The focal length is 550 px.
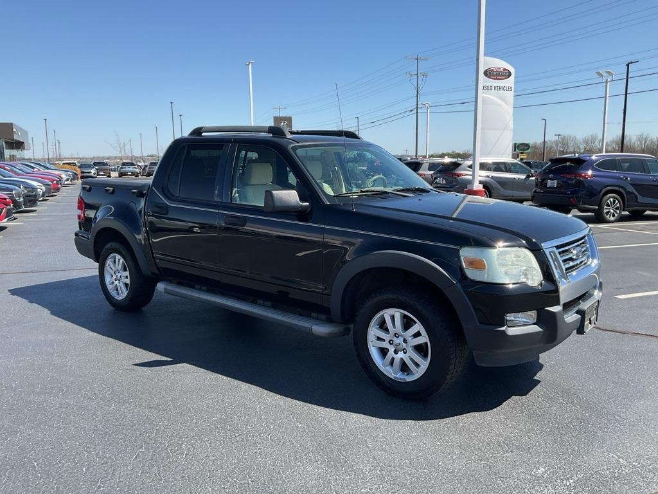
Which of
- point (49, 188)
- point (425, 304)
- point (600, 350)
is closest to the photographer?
point (425, 304)

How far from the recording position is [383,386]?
12.7 feet

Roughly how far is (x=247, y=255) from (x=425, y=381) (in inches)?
72.6

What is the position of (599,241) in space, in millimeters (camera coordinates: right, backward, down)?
(5396, -10875, -109)

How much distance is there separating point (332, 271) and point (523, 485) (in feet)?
6.23

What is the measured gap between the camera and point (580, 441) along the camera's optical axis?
325 cm

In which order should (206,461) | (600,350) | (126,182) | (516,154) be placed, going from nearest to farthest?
(206,461)
(600,350)
(126,182)
(516,154)

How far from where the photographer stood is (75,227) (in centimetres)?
1402

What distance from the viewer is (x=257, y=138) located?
186 inches

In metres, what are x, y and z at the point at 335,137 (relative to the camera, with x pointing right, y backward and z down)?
(0.06, -5.14, -1.03)

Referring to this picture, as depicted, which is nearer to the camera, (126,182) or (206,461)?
(206,461)

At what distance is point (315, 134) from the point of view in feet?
17.9

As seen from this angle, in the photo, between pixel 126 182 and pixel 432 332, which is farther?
pixel 126 182

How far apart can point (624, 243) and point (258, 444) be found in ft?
31.7

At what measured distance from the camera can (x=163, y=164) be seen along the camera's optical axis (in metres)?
5.53

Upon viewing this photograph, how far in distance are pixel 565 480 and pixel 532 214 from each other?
1923mm

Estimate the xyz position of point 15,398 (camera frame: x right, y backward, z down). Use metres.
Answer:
(-2.23, -3.87, 1.07)

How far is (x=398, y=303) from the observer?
12.2 feet

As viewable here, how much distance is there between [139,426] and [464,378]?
7.78 feet

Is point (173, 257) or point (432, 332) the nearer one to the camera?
point (432, 332)

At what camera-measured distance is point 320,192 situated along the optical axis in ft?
13.9

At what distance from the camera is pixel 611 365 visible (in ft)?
14.5

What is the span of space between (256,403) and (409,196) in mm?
2048
